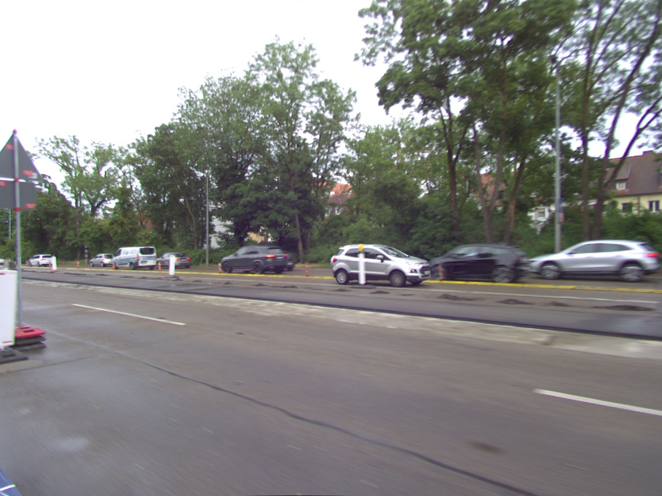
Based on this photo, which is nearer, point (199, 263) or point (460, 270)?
point (460, 270)

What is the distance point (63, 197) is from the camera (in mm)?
52575

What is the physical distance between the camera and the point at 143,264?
3230 cm

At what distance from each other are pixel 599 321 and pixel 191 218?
3678 cm

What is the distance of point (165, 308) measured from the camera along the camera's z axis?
10.8 metres

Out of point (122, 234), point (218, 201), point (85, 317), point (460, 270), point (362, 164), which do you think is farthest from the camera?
point (122, 234)

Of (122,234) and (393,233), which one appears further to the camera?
(122,234)

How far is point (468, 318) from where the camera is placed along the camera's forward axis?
8.86 meters

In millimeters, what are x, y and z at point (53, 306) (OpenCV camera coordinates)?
(-8372, 1705, 11874)

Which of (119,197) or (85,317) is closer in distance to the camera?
(85,317)

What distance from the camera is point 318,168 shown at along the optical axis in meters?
31.9

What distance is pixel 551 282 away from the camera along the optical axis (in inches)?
667

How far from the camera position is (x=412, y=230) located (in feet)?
93.2

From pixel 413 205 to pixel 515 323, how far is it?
64.0 ft

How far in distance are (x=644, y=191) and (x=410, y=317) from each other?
55.3 metres

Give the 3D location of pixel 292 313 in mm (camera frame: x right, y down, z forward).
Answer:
(-953, 1574, 10154)

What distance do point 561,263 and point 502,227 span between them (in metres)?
7.30

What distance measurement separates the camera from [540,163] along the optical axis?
1170 inches

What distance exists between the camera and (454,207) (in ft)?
84.6

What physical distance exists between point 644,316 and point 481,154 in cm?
1680

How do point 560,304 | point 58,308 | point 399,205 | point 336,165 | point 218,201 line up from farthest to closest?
point 218,201 > point 336,165 > point 399,205 > point 58,308 > point 560,304

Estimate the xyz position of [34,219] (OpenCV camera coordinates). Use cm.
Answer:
(-4127, -383, 5455)

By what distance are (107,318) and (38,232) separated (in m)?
68.5
